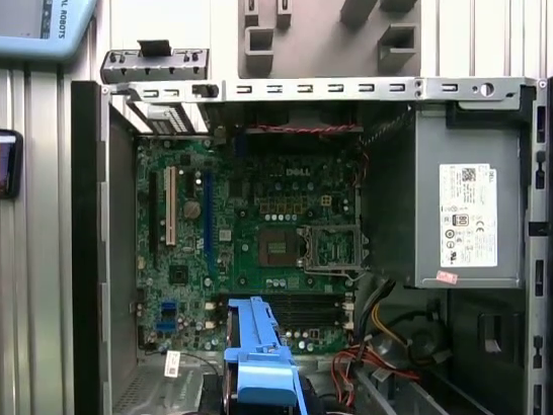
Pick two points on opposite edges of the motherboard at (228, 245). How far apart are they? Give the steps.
Actual span ≈ 24.6 cm
Edge pixels: (137, 245), (362, 245)
Span in pixels = 362 - 137 = 225 px
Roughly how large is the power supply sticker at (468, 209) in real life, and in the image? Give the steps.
Actual span ≈ 7.7 cm
Edge pixels: (468, 164), (468, 266)
Span in pixels = 266 - 164 = 102 px
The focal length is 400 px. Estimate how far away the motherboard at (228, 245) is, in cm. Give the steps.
Distance = focal length × actual span / span in pixels = 400 × 24.6 / 225 = 43.7 cm
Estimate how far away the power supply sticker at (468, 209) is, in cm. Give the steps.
Distance = focal length × actual span / span in pixels = 400 × 7.7 / 102 = 30.2 cm
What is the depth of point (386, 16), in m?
0.451
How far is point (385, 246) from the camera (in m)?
0.370
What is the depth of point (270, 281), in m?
0.448
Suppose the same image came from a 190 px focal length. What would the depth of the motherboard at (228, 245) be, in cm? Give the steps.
Distance = focal length × actual span / span in pixels = 190 × 24.6 / 225 = 20.8 cm
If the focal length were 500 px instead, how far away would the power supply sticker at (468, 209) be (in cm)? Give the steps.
Distance = focal length × actual span / span in pixels = 500 × 7.7 / 102 = 37.7 cm
